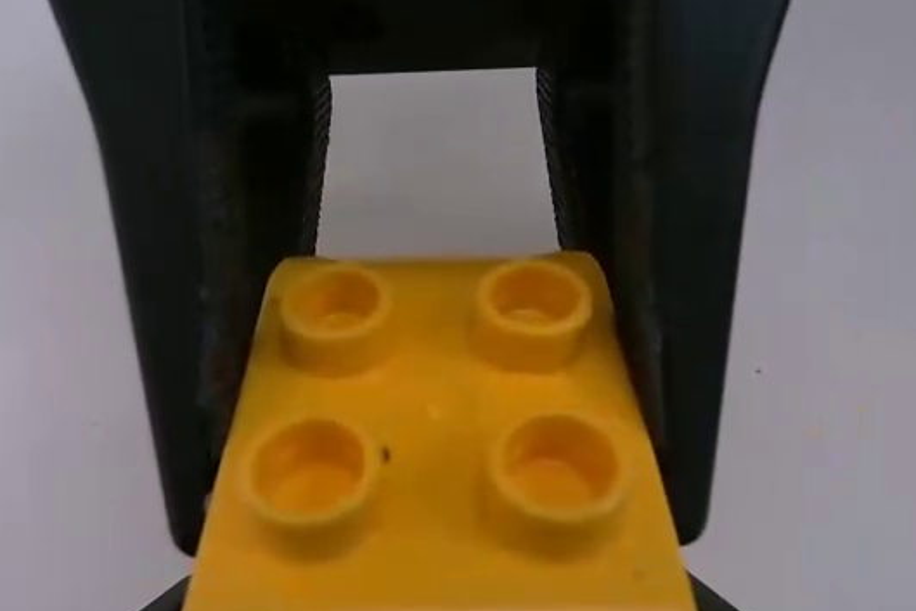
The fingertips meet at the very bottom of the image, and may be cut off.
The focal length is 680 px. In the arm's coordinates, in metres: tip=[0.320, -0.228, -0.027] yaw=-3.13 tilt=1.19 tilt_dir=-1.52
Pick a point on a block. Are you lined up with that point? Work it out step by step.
Block: at (423, 392)
Where the gripper would land if lowered vertically: (432, 608)
Offset right in the picture ≈ 0.003 m
Offset up in the picture ≈ 0.003 m
Picture right, in the arm's axes = (cos(yaw), sin(yaw)) = (cos(-3.13), sin(-3.13)) = (-1.000, -0.012)
Picture up, in the arm's axes = (-sin(yaw), cos(yaw)) = (0.012, -1.000)
Move = offset right * picture right + offset up * picture up = 0.003 * (-1.000, -0.012) + 0.003 * (0.012, -1.000) = (-0.003, -0.003) m
Goal = tip + move = (0.320, -0.228) + (-0.003, -0.003) = (0.317, -0.231) m
Distance to move = sqrt((-0.003)^2 + (-0.003)^2) = 0.004 m
Lined up (within 0.02 m)? 0.004 < 0.02, so yes
